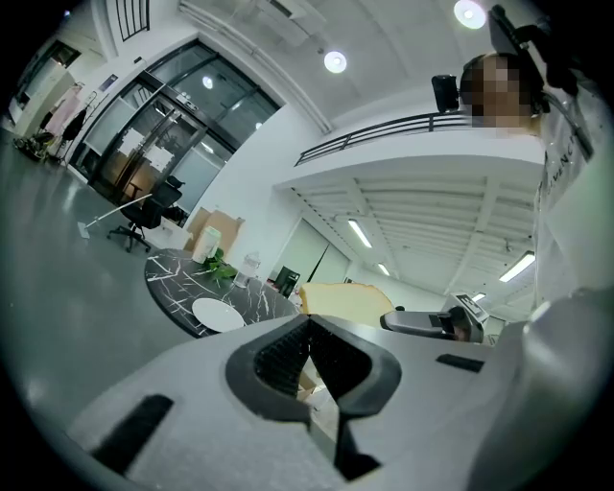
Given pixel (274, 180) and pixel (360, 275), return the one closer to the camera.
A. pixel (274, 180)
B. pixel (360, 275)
A
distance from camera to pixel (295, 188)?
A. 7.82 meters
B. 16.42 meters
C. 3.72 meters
C
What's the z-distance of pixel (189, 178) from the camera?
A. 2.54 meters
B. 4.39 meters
A
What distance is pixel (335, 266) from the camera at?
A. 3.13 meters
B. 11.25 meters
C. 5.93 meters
C
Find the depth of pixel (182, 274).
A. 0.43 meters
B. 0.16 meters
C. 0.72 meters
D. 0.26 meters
A
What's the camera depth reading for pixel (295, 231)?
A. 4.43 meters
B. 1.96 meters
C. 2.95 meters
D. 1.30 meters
A
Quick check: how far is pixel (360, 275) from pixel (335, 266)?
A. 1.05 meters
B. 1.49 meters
B
